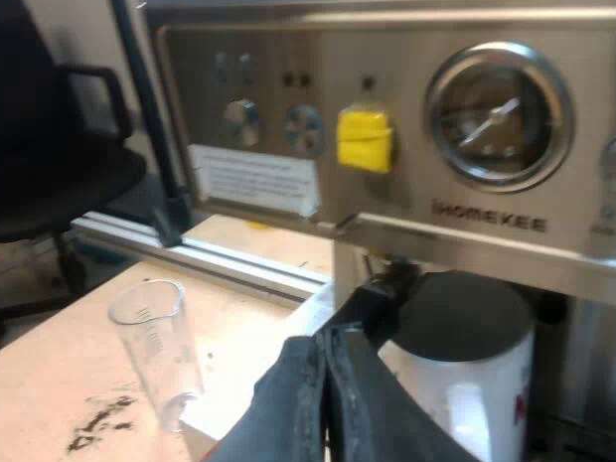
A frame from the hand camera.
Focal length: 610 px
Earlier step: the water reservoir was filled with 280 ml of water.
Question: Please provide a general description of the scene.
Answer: A metal appliance with a round dial and several controls stands on a light-coloured work surface, with a white mug beneath its front panel. A small clear glass stands on the surface to the left, and dark gripper fingers extend into view from the bottom. A black chair is visible in the background.

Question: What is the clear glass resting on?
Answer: The clear glass is resting on the light-coloured table.

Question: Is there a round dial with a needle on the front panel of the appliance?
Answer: Yes, there is a round dial with a needle on the front panel.

Question: Tell me how far it is between the spot at pixel column 83, row 182 and the black office chair at column 48, row 170. Use centimetres. A rough figure will do. Just the number.
Answer: 16

Question: Depth reading at the espresso machine at column 385, row 51 in centimetres? A rough figure will do. Just the number.
Answer: 20

Question: What's the depth to the black office chair at column 48, row 170 in centimetres? A rough figure will do. Just the number.
Answer: 161

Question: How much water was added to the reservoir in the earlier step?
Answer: In the earlier step, 280 ml of water was added to the reservoir.

Question: I want to know how far the white mug at column 480, row 388 is from the camera. Use centimetres. A rough figure will do. Just the number.
Answer: 29

